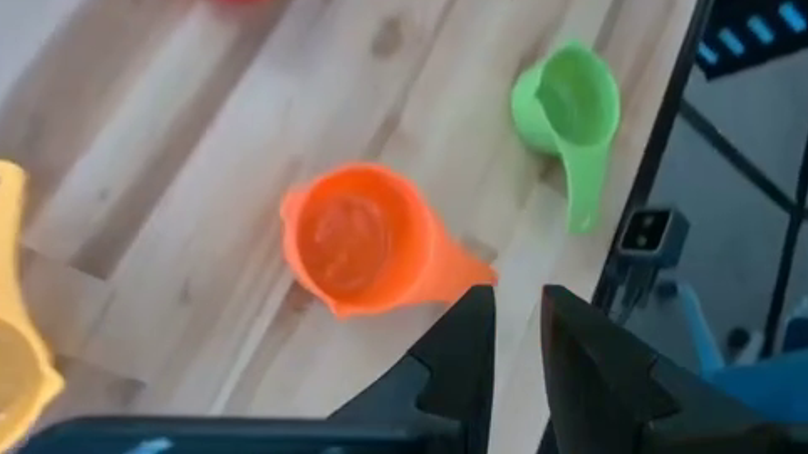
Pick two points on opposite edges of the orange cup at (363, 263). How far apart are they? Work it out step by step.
Actual size ≈ 8.8 cm
Endpoints: (324, 300), (426, 206)
Size in pixels = √((426 - 324)² + (300 - 206)²) = 139 px
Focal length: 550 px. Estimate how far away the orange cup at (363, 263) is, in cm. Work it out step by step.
Distance from the camera = focal length × actual size / size in pixels = 550 × 8.8 / 139 = 34.8 cm
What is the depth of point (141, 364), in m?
0.297
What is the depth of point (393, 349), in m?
0.371
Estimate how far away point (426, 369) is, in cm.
7.0
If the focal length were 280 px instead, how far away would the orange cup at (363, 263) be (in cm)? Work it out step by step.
Distance from the camera = focal length × actual size / size in pixels = 280 × 8.8 / 139 = 17.7 cm
